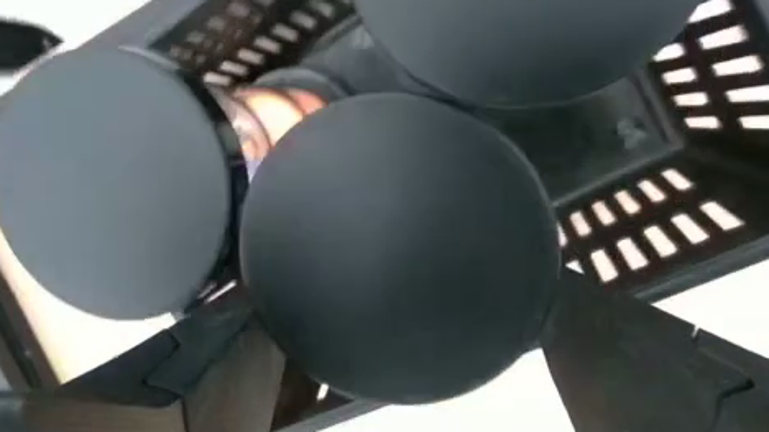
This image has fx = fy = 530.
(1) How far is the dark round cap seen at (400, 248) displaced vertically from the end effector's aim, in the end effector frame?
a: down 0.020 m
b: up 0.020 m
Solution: b
